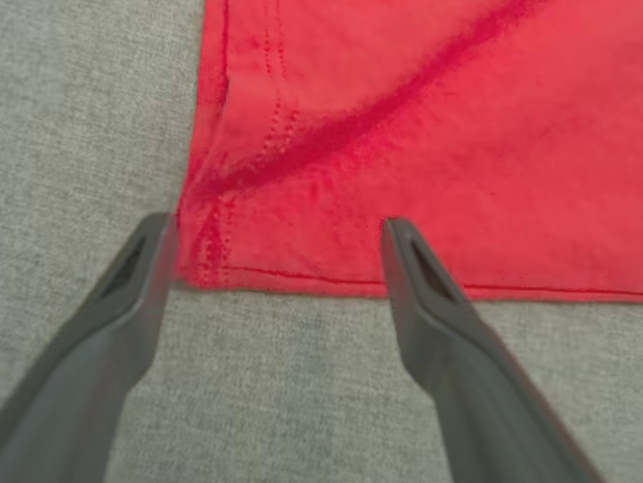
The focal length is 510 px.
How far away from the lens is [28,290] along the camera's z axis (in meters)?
0.108

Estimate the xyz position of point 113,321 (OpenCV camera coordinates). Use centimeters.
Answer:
(-3.2, 1.3, 7.7)

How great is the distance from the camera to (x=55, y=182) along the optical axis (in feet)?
0.380

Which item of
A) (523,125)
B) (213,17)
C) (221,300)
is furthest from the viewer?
(523,125)

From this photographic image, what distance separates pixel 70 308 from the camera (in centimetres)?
11.0

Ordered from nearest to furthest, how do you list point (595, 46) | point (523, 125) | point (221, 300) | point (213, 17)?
point (221, 300) < point (213, 17) < point (523, 125) < point (595, 46)

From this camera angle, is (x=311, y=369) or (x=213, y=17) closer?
(x=311, y=369)

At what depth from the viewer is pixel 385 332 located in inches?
5.31

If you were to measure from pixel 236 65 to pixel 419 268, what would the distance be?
3.30 inches

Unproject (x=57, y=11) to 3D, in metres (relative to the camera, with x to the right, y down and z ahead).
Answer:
(-0.073, -0.064, 0.130)

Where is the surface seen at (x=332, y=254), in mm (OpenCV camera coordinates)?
(3, 3, 132)

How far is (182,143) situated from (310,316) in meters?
0.056

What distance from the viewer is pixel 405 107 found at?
0.504 ft

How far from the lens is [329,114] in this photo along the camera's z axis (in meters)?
0.131

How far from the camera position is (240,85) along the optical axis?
0.393ft

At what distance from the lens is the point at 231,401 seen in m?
0.118

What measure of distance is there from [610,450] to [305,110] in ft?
0.406

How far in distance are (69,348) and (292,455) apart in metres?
0.065

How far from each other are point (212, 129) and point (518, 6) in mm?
135

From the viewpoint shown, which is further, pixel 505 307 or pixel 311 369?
pixel 505 307

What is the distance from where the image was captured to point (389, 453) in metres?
0.128

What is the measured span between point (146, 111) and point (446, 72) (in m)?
0.097

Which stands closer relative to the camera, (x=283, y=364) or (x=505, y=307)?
(x=283, y=364)
